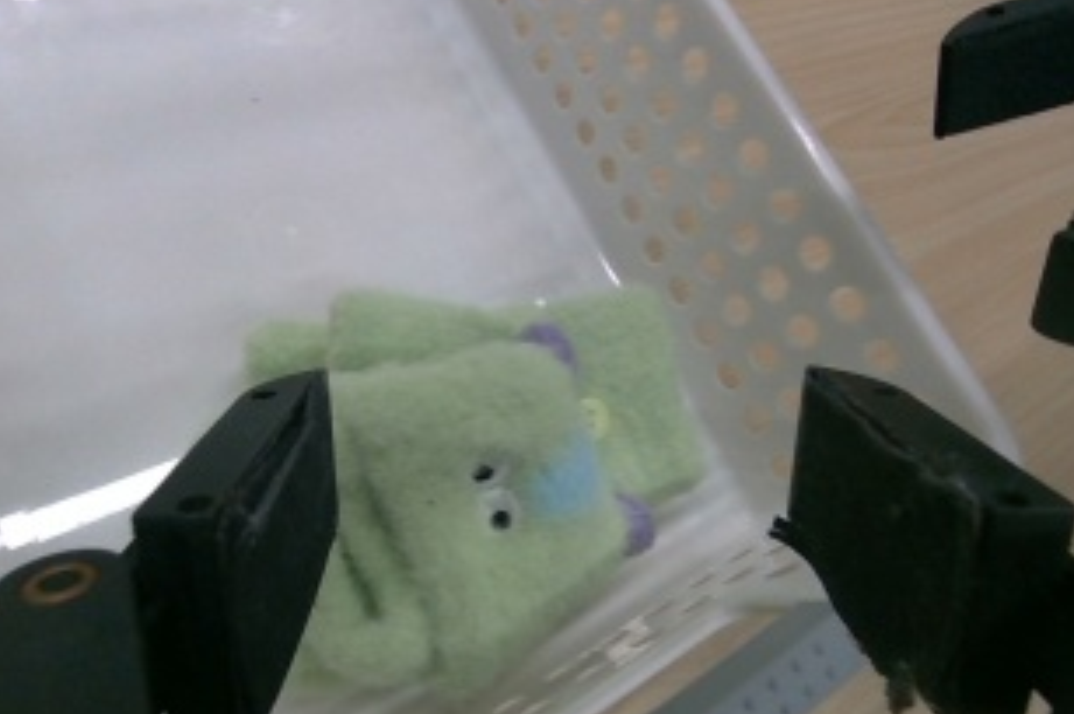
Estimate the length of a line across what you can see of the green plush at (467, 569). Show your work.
Physical size ≈ 7.2 cm
Endpoints: (455, 695), (489, 343)
Size in the image = √((489 - 455)² + (695 - 343)²) = 354 px
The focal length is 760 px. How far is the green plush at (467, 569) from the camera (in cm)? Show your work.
Depth = focal length · physical size / size in the image = 760 · 7.2 / 354 = 15.5 cm
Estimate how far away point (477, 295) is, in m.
0.232
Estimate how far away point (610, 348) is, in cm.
19.3
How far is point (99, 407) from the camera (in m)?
0.182
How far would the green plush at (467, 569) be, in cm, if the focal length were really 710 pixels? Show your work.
Depth = focal length · physical size / size in the image = 710 · 7.2 / 354 = 14.4 cm
